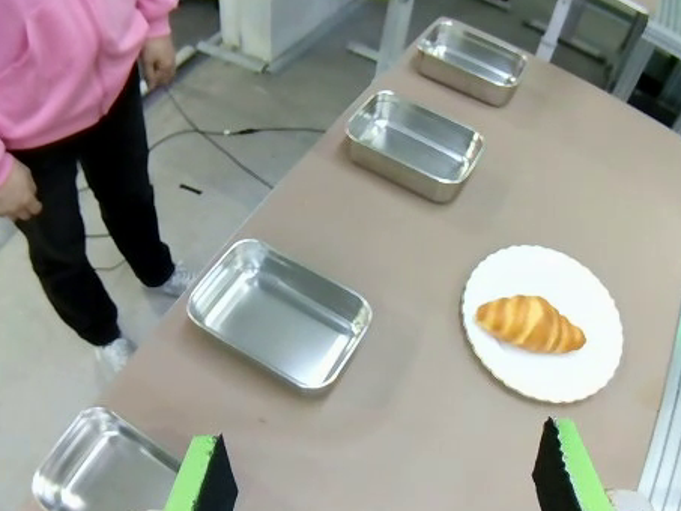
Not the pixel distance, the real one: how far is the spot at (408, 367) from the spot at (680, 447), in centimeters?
52.0 cm
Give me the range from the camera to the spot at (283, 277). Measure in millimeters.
638 mm
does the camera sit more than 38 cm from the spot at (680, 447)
Yep
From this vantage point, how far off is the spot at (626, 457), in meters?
0.571 m
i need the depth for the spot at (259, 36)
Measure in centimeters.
212.6 cm
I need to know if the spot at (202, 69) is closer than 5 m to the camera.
Yep
